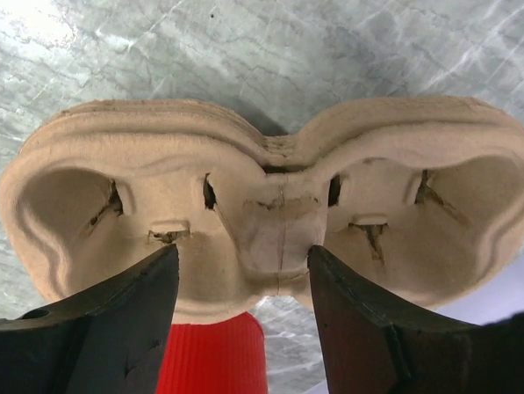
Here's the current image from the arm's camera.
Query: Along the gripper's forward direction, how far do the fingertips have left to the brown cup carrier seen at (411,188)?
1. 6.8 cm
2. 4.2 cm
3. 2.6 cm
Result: 2. 4.2 cm
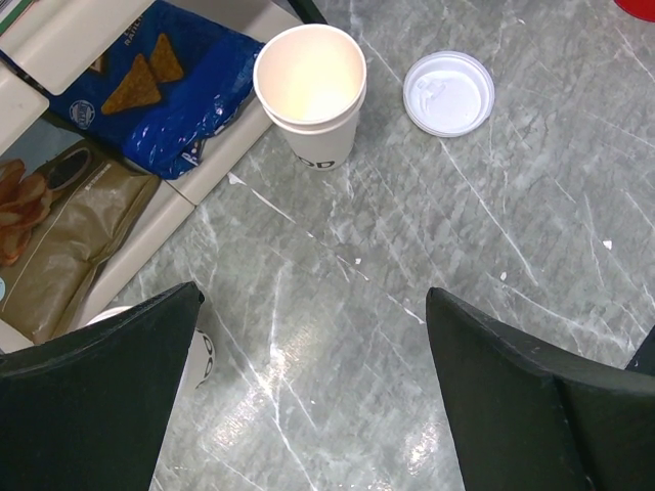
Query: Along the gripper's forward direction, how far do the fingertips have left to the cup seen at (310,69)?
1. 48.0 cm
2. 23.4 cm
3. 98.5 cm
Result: 2. 23.4 cm
